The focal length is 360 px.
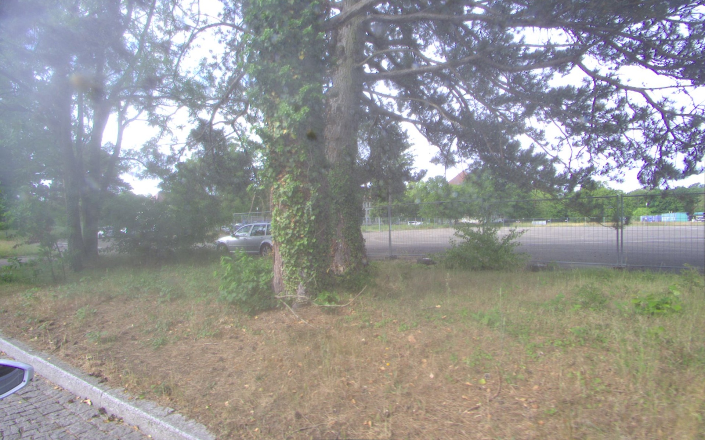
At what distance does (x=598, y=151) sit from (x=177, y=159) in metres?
10.8

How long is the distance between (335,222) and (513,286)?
355 cm

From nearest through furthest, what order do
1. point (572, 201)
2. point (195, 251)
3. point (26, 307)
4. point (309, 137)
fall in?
1. point (309, 137)
2. point (26, 307)
3. point (572, 201)
4. point (195, 251)

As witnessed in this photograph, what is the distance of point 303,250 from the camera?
4652mm

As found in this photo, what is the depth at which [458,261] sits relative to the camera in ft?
32.2

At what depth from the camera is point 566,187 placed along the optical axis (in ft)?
31.1

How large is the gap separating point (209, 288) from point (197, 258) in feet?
22.7

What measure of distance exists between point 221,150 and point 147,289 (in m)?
6.01

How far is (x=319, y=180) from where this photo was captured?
4767mm

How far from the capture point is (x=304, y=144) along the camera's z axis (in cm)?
459

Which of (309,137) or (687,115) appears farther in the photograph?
(687,115)

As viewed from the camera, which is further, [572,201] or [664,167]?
[572,201]

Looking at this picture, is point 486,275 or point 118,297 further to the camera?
point 486,275

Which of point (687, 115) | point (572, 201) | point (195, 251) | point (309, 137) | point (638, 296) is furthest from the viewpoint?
point (195, 251)

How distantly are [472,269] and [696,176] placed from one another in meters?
5.11

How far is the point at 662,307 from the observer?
4365 millimetres

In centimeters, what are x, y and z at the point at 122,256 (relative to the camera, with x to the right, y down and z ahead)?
(-746, 93, 1166)

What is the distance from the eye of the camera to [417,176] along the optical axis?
15404mm

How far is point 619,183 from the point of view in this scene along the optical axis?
305 inches

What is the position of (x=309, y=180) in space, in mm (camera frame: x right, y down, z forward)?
(-556, -568, 4644)

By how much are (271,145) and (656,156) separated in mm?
7549

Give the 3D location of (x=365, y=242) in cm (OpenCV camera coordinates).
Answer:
(26, 30, 717)

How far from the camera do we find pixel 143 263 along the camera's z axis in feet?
39.2
